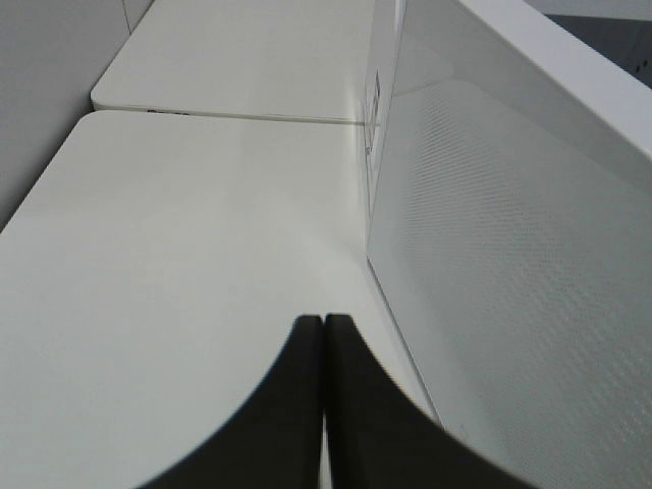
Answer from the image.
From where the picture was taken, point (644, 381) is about 6 inches away.
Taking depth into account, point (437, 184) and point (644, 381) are 6 inches apart.
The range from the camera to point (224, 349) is 14 inches.
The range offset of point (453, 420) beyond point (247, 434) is 10 inches.
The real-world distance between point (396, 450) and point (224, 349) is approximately 12 inches.
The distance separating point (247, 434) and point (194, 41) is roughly 29 inches.
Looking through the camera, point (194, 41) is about 28 inches away.
